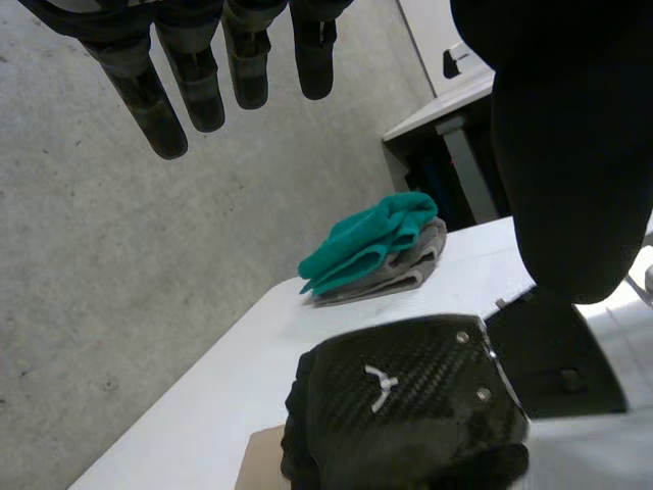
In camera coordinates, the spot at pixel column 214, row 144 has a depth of 94.9 centimetres.
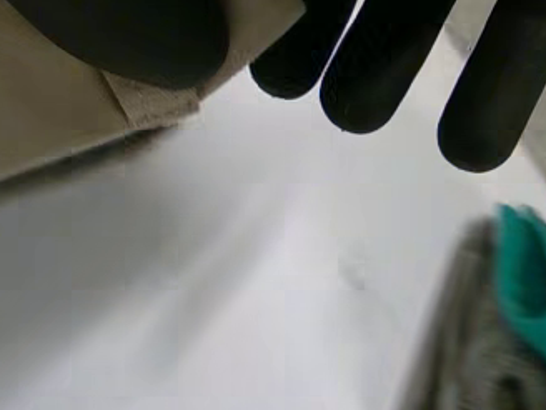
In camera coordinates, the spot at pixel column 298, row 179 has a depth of 30.1 centimetres.
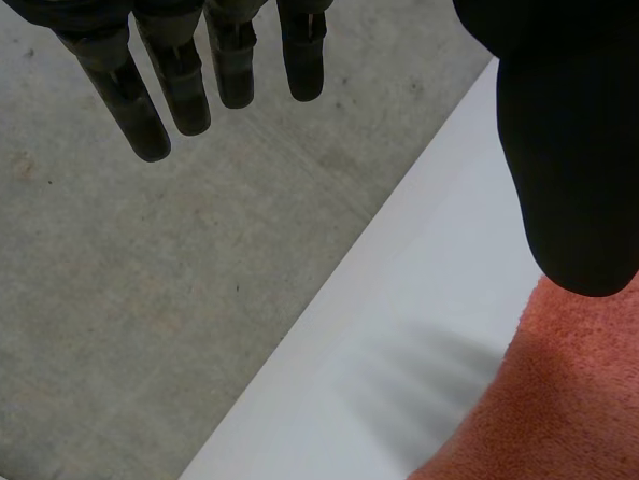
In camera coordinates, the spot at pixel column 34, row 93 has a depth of 52.6 centimetres.
